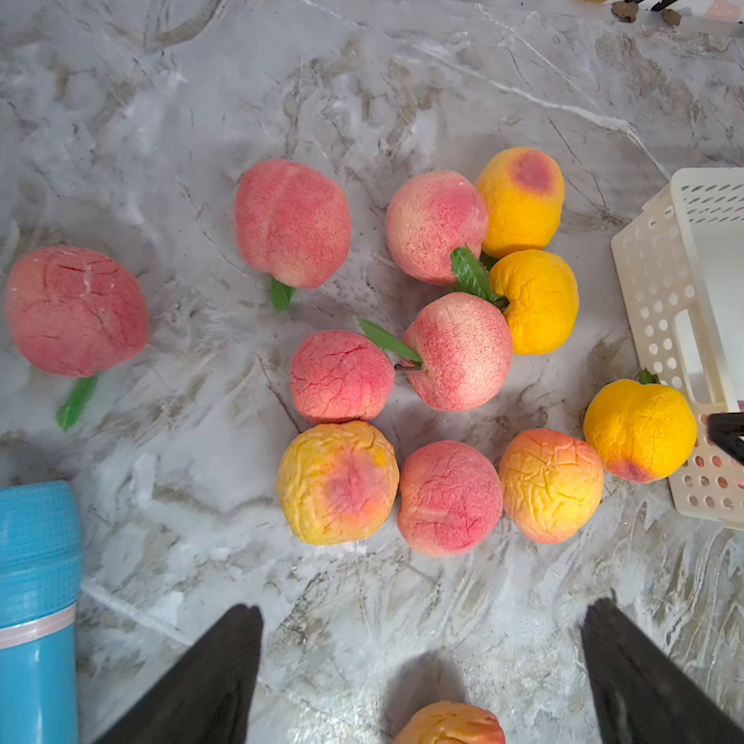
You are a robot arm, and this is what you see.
Looking from the camera, should the label 'the pink peach near column 452, row 494 is on the left of the pink-red peach near column 291, row 205' be rejected?
Yes
Which way should a wrist camera swing, right or left, to re-center its view from the pink-red peach near column 291, row 205 to the pink peach near column 452, row 494?
Right
